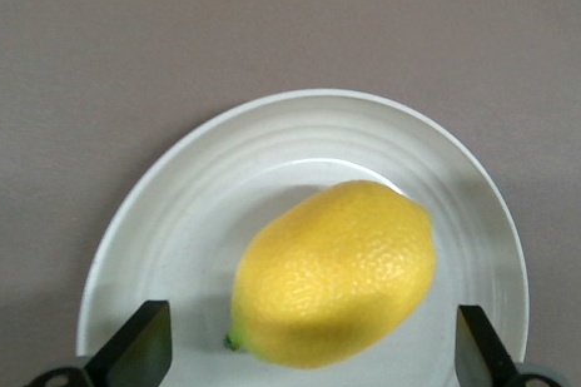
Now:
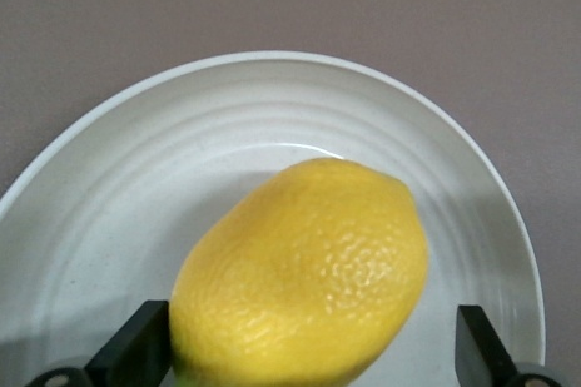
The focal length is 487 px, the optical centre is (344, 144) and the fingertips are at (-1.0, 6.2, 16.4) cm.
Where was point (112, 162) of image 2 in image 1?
[191, 175]
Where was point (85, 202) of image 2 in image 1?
[172, 206]
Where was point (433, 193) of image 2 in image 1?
[439, 193]
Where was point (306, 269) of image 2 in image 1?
[342, 260]
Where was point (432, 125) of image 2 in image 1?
[442, 145]
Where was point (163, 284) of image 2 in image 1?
[229, 266]
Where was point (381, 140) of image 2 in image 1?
[399, 155]
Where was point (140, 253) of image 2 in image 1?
[212, 244]
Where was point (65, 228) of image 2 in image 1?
[158, 226]
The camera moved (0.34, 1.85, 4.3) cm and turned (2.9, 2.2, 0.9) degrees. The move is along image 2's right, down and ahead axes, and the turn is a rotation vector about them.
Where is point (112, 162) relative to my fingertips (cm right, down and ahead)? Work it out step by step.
Match in image 1: (191, 175)
Lens distortion: small
Corrected for the turn = (191, 175) rotated by (-2.9, -2.2, -0.9) degrees = (170, 203)
Shift in x = 170 - 112 = 58 px
Pixels from centre = 170 - 344 = -174 px
Depth = (focal length × move right - pixels from centre × move ahead) / shift = (487 × 0.34 - (-174) × 4.3) / 58 = (165.58 - (-748.2)) / 58 = 913.78 / 58 = 15.8 cm
Right of the camera = (x - centre x) × depth / focal length = (112 - 344) × 15.8 / 487 = -7.5 cm
Down from the camera = (y - centre y) × depth / focal length = (162 - 144) × 15.8 / 487 = 0.6 cm
From the fingertips = (right, down, depth) - fingertips = (-7.5, 0.6, 15.8) - (-1.0, 6.2, 16.4) = (-6.5, -5.6, -0.6) cm
Between the fingers? no
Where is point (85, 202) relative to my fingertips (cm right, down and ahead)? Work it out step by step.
Match in image 1: (172, 206)
Lens distortion: small
Corrected for the turn = (172, 206) rotated by (-2.9, -2.2, -0.9) degrees = (150, 235)
Shift in x = 150 - 85 = 65 px
Pixels from centre = 150 - 344 = -194 px
Depth = (focal length × move right - pixels from centre × move ahead) / shift = (487 × 0.34 - (-194) × 4.3) / 65 = (165.58 - (-834.2)) / 65 = 999.78 / 65 = 15.4 cm
Right of the camera = (x - centre x) × depth / focal length = (85 - 344) × 15.4 / 487 = -8.2 cm
Down from the camera = (y - centre y) × depth / focal length = (202 - 144) × 15.4 / 487 = 1.8 cm
From the fingertips = (right, down, depth) - fingertips = (-8.2, 1.8, 15.4) - (-1.0, 6.2, 16.4) = (-7.2, -4.4, -1.0) cm
Between the fingers? no
